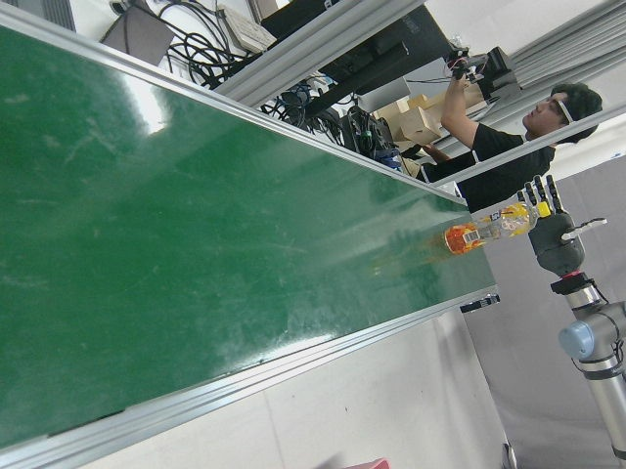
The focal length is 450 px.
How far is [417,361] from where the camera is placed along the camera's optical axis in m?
1.131

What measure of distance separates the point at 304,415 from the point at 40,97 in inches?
23.09

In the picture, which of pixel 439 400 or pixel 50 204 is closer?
pixel 50 204

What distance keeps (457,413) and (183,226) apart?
112.7 cm

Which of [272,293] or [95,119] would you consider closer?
[95,119]

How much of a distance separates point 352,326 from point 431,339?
2.748ft

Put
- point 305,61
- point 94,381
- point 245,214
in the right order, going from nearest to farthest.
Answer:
point 94,381 < point 245,214 < point 305,61

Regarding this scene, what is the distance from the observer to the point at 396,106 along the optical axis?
6.080 feet

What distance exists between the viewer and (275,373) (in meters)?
0.371

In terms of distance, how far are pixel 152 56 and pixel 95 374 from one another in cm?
61.9

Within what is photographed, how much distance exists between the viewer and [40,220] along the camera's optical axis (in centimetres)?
25.0

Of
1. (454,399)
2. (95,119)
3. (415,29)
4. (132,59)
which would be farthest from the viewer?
(454,399)

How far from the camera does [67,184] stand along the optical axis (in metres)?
0.272

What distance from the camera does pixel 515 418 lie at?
1.515 meters

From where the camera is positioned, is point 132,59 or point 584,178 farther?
point 584,178

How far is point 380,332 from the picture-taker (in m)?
0.566

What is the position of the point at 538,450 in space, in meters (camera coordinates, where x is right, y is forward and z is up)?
(0.735, 1.475, -0.712)

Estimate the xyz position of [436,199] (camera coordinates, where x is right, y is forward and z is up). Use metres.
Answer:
(0.290, 1.071, 0.081)

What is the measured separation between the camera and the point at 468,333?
1585 millimetres

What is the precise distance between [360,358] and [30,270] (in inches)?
29.48

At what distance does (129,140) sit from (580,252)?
3.710 feet

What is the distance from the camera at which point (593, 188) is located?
140.7 centimetres

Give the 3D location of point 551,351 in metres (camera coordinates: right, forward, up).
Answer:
(0.766, 1.458, -0.380)
